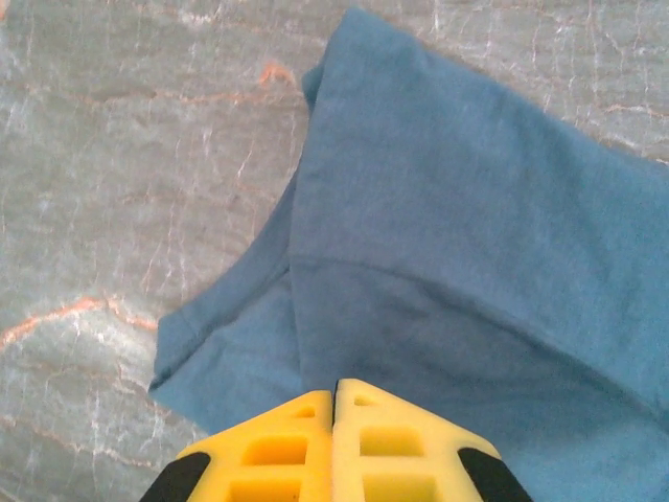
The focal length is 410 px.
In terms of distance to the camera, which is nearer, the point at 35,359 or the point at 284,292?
the point at 284,292

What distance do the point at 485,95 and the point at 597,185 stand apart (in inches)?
2.63

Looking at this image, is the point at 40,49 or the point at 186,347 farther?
the point at 40,49

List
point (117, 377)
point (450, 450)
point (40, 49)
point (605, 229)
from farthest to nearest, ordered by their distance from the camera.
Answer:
point (40, 49), point (117, 377), point (605, 229), point (450, 450)

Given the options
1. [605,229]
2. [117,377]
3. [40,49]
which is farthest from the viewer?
[40,49]

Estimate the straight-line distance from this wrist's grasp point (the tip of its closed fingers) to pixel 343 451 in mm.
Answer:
30

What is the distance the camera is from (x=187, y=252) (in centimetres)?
22.0

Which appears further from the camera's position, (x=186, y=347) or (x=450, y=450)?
(x=186, y=347)

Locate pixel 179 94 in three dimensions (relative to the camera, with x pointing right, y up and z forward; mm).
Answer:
(-83, 87, 226)

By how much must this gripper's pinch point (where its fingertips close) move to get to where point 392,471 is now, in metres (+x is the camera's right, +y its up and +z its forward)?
(0.008, 0.003, -0.035)

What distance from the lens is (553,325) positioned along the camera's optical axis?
0.628 ft

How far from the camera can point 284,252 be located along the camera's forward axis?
21.1cm

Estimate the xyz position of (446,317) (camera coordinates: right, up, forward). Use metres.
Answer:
(0.057, -0.032, 0.199)

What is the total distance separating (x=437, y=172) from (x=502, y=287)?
6.4cm

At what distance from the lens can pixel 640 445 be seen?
6.88 inches

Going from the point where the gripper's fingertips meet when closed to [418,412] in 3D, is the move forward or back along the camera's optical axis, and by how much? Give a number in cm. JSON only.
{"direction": "back", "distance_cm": 1.8}

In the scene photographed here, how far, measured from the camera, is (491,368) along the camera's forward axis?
0.636ft

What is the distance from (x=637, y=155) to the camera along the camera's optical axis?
19.3cm

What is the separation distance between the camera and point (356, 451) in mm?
64

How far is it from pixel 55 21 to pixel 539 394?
1.085 feet

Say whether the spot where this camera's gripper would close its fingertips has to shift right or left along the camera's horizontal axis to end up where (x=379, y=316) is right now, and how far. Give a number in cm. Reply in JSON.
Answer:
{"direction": "right", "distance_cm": 2.3}

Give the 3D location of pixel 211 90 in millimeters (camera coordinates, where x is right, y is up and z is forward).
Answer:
(-64, 88, 224)

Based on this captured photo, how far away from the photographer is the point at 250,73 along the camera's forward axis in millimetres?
222

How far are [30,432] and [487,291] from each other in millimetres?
256

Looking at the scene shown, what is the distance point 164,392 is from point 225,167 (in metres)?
0.121

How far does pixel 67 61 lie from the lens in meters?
0.237
